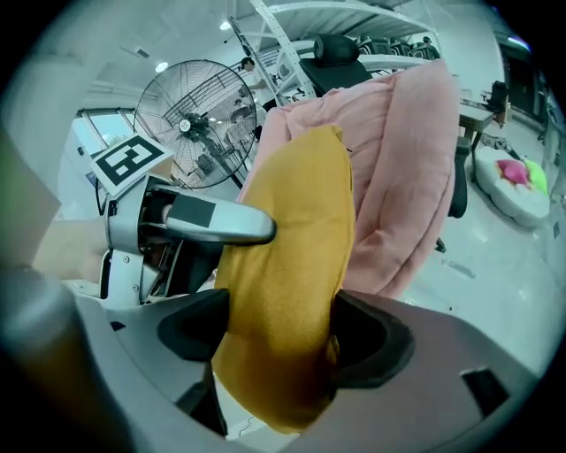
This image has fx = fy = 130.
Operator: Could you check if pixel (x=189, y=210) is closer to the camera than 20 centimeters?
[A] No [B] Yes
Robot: B
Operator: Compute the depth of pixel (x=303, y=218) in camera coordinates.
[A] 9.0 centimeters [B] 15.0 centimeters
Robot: A
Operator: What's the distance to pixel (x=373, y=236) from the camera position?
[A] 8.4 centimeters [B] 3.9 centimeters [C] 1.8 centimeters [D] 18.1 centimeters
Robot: D
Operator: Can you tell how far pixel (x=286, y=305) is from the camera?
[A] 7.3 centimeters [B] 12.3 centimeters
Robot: A
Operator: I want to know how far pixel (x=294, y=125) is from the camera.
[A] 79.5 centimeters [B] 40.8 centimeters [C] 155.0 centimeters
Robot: B
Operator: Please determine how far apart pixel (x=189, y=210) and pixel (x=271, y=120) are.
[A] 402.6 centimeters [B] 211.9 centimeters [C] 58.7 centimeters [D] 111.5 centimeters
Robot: C
